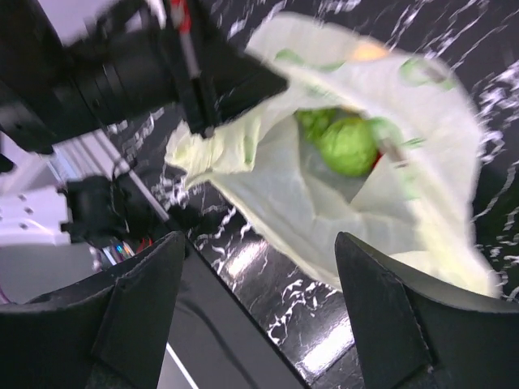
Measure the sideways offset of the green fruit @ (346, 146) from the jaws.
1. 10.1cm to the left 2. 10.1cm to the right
2.
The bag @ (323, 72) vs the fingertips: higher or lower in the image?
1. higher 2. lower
1.
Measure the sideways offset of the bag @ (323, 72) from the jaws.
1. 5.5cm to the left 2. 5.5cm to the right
2.
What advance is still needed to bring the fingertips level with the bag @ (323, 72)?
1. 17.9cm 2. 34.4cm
1.
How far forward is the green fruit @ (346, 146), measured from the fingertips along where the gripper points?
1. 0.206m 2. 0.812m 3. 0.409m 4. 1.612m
1.
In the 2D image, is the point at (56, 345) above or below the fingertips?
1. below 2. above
1.
